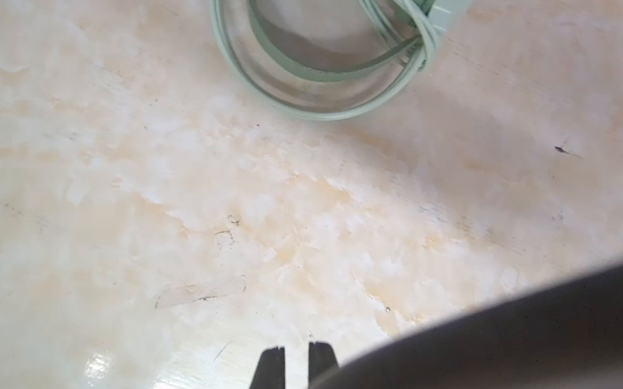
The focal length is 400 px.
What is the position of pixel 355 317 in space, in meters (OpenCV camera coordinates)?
(0.034, 0.090, 0.334)

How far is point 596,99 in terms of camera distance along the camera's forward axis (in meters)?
0.375

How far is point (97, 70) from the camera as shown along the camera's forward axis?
0.982 ft

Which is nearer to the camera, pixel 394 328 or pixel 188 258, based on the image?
pixel 188 258

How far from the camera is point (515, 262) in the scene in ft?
1.176

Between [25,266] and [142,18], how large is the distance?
199mm

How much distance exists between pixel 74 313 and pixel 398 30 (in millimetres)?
335

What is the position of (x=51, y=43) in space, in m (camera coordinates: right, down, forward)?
(-0.207, -0.112, 0.293)

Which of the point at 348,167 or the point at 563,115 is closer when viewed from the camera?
the point at 348,167

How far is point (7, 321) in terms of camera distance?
289 mm

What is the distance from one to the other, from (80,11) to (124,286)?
207 millimetres

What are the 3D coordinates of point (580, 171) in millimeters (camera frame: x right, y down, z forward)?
(241, -22, 371)

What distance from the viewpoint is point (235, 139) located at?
31.8 centimetres

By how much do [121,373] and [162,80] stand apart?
211 mm

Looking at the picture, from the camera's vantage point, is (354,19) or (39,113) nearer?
(39,113)

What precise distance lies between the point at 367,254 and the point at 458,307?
87mm

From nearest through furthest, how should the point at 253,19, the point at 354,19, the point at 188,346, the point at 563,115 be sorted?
the point at 253,19, the point at 188,346, the point at 354,19, the point at 563,115

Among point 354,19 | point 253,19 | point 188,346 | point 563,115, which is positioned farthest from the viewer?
point 563,115

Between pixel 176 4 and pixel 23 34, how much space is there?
0.121 meters

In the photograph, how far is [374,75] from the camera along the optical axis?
13.33 inches

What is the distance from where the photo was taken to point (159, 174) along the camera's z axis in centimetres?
30.8

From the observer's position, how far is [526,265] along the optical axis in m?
0.360

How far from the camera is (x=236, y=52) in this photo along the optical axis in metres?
0.319
